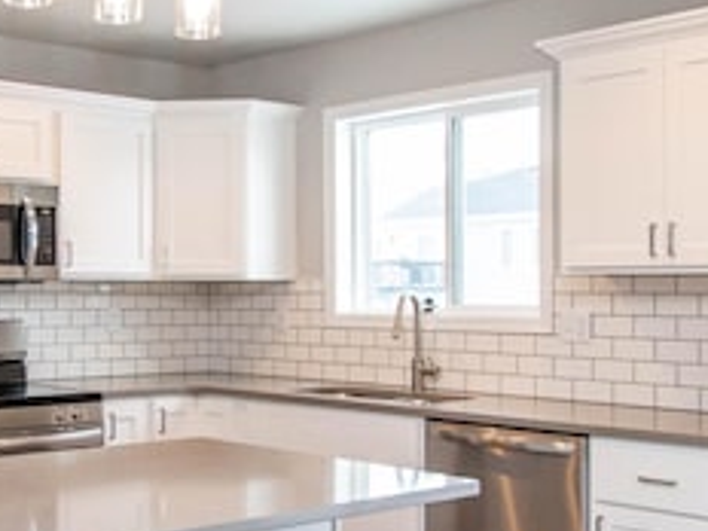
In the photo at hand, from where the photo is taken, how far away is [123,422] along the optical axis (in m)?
4.82

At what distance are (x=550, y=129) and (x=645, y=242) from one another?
729 millimetres

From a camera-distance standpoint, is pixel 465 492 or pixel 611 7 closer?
pixel 465 492

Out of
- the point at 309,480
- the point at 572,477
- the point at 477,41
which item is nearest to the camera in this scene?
the point at 309,480

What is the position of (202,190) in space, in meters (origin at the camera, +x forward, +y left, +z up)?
(5.34, 0.69, 0.34)

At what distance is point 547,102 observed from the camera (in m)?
4.72

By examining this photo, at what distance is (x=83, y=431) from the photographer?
14.9 feet

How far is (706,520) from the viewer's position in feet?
12.0

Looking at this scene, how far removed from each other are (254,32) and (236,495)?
3233 millimetres

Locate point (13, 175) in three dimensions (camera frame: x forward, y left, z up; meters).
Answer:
(4.73, 1.41, 0.38)

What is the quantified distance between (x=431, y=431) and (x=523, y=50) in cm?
156

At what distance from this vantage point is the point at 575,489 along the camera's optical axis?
3.92 metres

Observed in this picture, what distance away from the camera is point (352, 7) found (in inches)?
191

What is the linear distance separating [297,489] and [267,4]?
9.00 feet

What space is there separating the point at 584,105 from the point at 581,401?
109 centimetres

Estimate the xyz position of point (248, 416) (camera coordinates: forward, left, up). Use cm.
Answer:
(494, 45, -64)

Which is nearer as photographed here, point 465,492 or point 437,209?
point 465,492

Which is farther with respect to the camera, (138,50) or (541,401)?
(138,50)

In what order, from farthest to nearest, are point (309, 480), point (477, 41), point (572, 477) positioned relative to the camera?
point (477, 41)
point (572, 477)
point (309, 480)

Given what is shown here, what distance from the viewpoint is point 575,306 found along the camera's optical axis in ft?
15.1

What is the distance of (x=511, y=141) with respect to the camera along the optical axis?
4.95m

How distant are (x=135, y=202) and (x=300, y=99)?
0.94m

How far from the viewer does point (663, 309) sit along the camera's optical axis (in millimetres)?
4361
